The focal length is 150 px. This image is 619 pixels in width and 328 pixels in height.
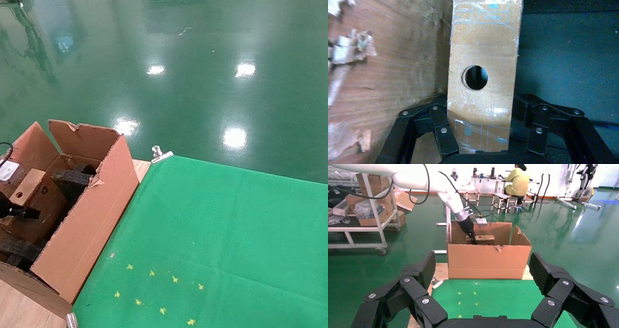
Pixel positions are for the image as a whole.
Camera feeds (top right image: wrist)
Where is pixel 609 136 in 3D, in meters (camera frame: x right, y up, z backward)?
(0.184, -0.072, -0.201)

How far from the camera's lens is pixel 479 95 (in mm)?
120

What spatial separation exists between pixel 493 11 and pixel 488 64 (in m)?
0.041

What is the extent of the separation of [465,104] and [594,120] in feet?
0.638

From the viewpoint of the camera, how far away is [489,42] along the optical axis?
0.116 metres

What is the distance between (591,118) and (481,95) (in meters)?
0.184

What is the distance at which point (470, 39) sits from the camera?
0.119 m

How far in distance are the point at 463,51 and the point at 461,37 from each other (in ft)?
0.039

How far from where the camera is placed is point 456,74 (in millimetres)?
123

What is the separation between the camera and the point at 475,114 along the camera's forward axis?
0.398 ft

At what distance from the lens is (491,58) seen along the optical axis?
0.382ft

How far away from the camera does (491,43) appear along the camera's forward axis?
11.6 centimetres

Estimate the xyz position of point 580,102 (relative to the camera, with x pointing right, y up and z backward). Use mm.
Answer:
(150, -27, -207)

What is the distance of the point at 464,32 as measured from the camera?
0.120 metres
